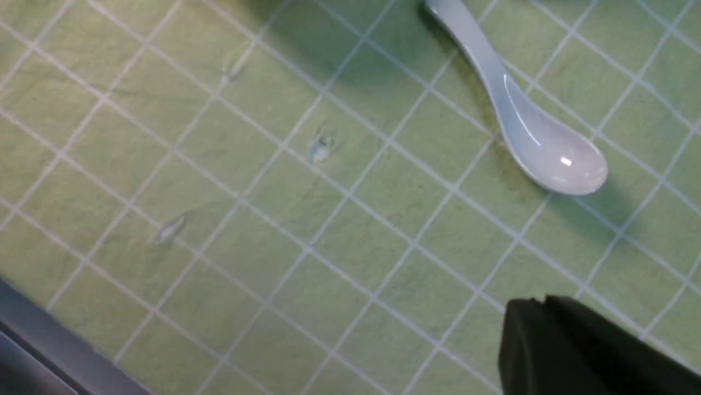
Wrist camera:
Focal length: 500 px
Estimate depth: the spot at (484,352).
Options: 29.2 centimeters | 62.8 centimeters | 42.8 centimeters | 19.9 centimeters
29.2 centimeters
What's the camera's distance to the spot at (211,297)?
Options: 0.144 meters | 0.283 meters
0.283 meters
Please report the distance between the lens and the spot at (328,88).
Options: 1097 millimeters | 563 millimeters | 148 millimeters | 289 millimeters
289 millimeters
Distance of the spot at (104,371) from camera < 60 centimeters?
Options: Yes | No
Yes
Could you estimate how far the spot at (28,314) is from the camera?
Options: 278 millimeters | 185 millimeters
278 millimeters
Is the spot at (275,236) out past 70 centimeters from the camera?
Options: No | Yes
No
